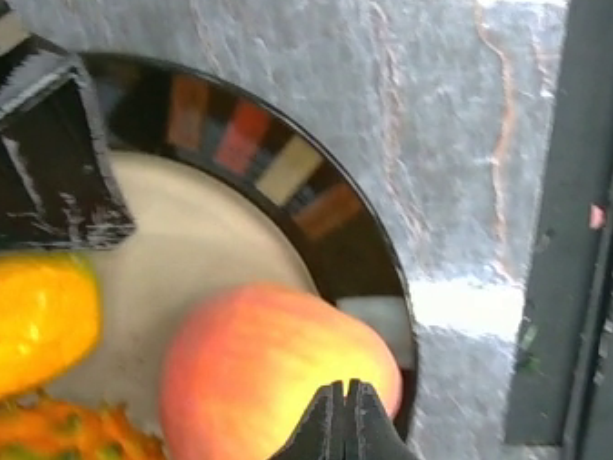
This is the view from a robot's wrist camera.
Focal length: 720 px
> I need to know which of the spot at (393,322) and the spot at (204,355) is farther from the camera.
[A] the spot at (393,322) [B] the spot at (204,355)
[A]
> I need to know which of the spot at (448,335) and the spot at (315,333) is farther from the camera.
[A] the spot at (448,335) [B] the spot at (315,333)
[A]
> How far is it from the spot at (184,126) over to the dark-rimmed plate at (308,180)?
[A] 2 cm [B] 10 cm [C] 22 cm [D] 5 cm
[D]
